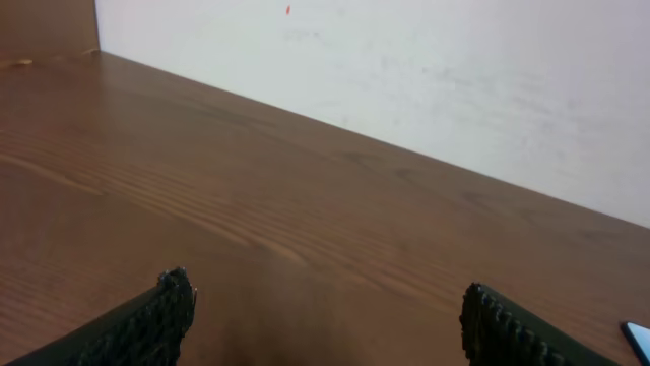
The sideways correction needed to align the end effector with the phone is 32.3cm to the right.
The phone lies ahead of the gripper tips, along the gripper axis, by 17.1cm.
